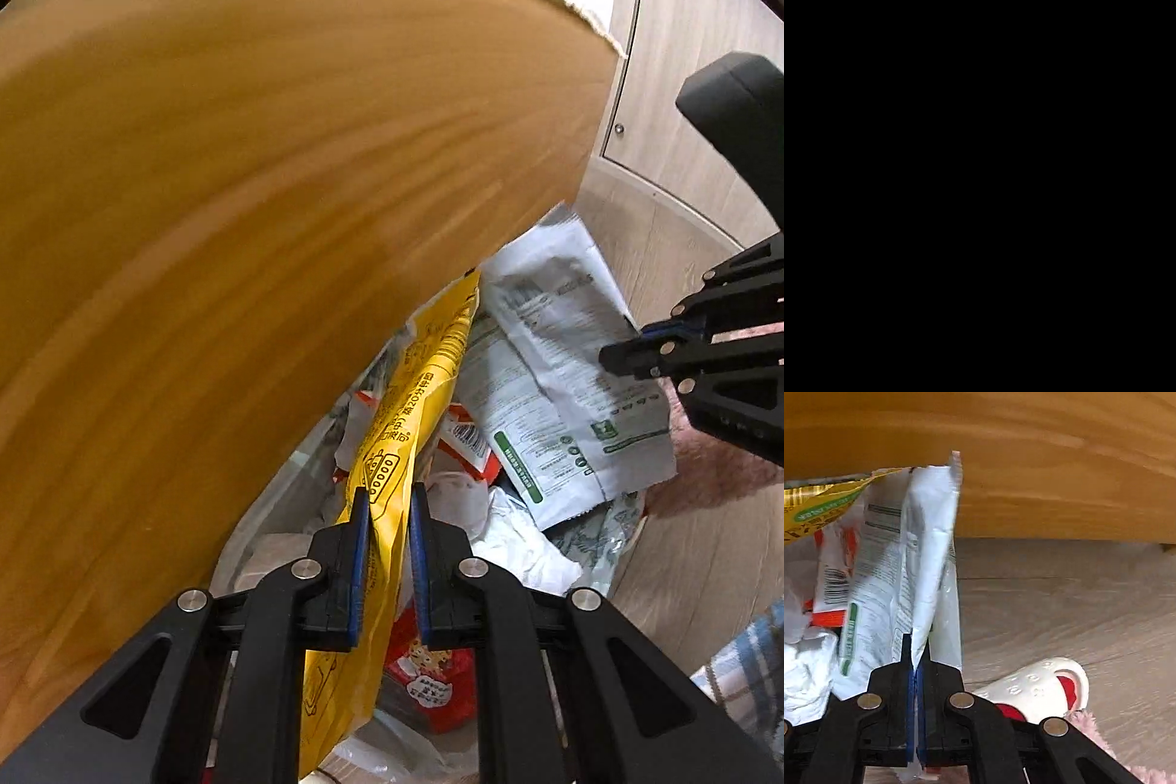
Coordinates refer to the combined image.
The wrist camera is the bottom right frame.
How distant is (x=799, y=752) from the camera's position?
0.059 meters

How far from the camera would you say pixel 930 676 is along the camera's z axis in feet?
0.318

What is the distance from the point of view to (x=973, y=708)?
0.265 ft

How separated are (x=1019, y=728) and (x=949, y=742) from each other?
0.070 ft

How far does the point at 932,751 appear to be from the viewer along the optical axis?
0.227 ft

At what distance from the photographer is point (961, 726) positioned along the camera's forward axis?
7.8 centimetres

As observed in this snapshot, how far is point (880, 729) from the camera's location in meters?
0.072

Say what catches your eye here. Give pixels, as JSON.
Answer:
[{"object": "white printed wrapper", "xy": [913, 554]}]

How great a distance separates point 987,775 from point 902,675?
49 mm

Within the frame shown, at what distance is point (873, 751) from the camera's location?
6.5 cm

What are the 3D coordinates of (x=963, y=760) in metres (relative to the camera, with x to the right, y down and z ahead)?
(-0.002, 0.047, 0.072)

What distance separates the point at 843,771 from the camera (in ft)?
0.168

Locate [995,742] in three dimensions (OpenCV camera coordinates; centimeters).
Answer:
(0.6, 3.8, 6.8)
